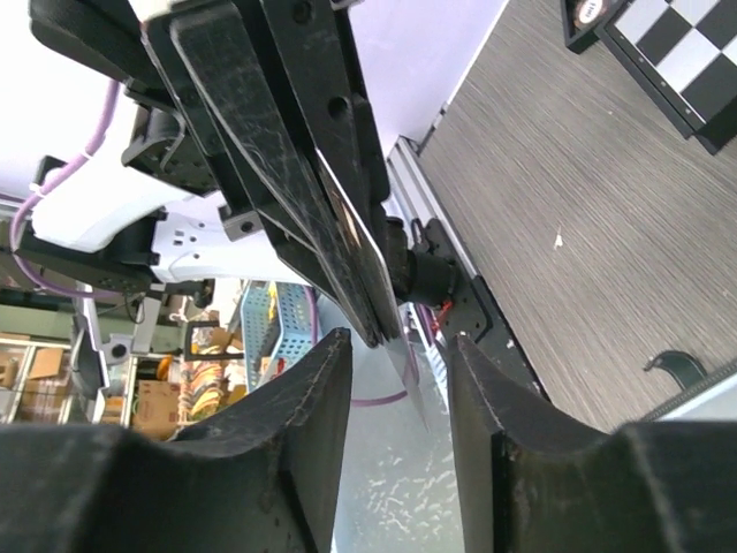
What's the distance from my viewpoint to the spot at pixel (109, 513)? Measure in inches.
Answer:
Approx. 1.3 in.
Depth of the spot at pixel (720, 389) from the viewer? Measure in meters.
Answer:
Approx. 0.310 m.
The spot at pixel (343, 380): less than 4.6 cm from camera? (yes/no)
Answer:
No.
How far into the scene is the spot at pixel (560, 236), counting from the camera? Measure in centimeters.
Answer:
Approx. 47.5 cm.
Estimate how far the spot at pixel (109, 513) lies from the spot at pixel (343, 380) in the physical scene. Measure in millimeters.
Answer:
Approx. 76 mm.
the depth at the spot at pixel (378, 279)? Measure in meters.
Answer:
Approx. 0.175 m.
